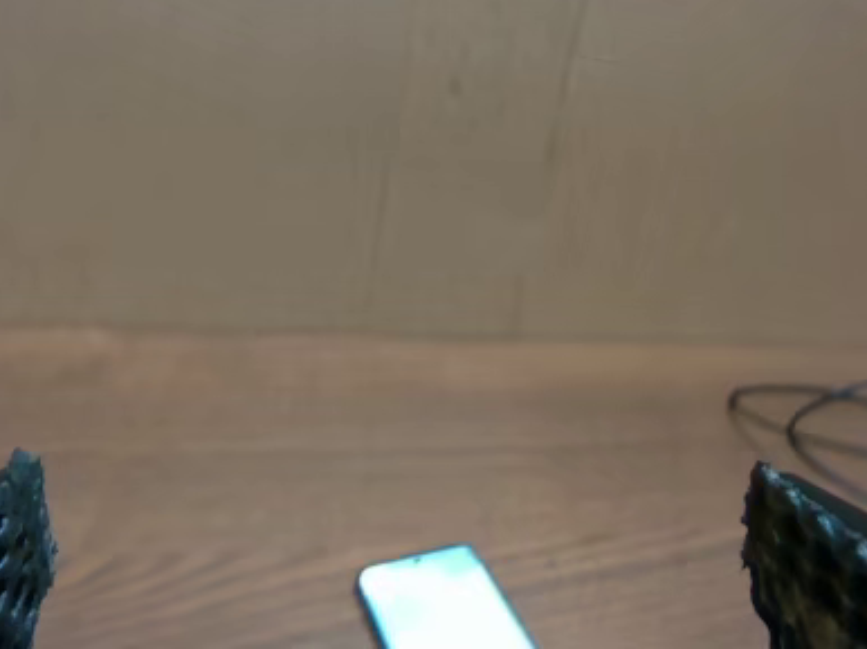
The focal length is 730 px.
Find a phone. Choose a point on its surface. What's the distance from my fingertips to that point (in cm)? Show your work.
Where the fingertips would meet: pixel (394, 504), depth ≈ 9.5 cm
Phone: pixel (436, 605), depth ≈ 39.9 cm
Forward = object depth - fingertip depth = 39.9 - 9.5 = 30.4 cm
Right of the fingertips ≈ 2.0 cm
Down from the fingertips ≈ 16.3 cm
Straight-line distance = √(forward² + right² + down²) = √(30.4² + 2.0² + 16.3²) = 34.6 cm
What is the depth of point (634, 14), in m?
0.622
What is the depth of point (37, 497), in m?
0.095
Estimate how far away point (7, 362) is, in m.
0.567
